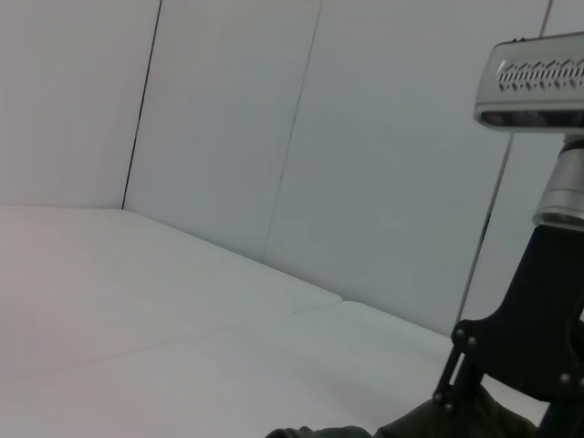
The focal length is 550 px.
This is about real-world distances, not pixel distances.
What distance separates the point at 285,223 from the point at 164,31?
0.48 meters

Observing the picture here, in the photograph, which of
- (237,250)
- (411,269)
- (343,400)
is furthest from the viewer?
(237,250)

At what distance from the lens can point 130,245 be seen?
93.4cm

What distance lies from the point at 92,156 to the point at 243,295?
19.52 inches

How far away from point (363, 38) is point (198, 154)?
394 mm

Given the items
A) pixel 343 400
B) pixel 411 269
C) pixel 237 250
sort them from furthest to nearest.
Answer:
1. pixel 237 250
2. pixel 411 269
3. pixel 343 400

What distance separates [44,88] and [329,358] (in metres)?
0.70

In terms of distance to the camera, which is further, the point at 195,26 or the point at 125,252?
the point at 195,26

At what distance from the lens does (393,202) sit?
2.955ft

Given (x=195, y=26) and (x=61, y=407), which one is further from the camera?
(x=195, y=26)

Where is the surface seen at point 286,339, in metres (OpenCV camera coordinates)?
(0.001, 0.143, 0.679)

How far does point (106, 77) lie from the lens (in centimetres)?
107.9

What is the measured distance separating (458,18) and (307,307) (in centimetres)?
49.0

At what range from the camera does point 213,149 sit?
1.09 m

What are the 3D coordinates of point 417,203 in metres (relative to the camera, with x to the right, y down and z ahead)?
(0.208, -0.030, 0.879)

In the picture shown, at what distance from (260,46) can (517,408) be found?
2.406 feet

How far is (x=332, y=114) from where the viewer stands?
3.139 feet

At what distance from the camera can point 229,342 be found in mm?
625

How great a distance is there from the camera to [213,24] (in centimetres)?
108.0

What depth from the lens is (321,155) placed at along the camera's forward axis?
969 millimetres

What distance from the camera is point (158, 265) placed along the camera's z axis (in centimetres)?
86.2

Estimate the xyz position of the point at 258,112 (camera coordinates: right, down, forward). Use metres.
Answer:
(-0.051, -0.205, 1.036)
